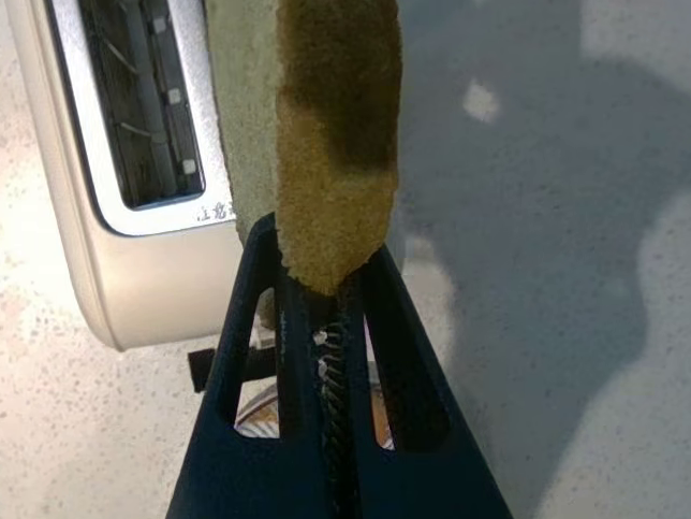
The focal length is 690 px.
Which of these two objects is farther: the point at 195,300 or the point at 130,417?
the point at 130,417

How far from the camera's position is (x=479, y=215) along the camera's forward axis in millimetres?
430

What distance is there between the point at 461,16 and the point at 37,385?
0.329 meters

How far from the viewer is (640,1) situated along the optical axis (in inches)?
16.95

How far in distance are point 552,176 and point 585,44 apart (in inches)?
3.06

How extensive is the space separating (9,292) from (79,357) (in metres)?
0.056

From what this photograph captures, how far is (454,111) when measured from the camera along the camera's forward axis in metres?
0.420

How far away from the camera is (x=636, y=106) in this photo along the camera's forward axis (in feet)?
1.437

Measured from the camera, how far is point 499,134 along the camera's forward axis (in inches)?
16.78

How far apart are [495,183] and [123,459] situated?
278mm

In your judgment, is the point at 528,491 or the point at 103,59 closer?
the point at 103,59

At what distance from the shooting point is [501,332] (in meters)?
0.442

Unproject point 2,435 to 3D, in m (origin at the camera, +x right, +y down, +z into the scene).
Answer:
(-0.206, 0.107, 0.393)

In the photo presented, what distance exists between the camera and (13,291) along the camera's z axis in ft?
1.255

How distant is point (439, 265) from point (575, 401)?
4.88 inches

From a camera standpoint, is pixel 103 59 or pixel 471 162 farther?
pixel 471 162

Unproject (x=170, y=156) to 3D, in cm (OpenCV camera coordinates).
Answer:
(-6.2, -3.6, 23.9)

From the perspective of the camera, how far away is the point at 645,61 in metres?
0.435

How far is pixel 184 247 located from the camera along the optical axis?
0.756ft

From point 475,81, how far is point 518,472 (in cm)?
24.3

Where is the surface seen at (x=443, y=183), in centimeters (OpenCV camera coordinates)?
(5.6, -4.5, 42.4)
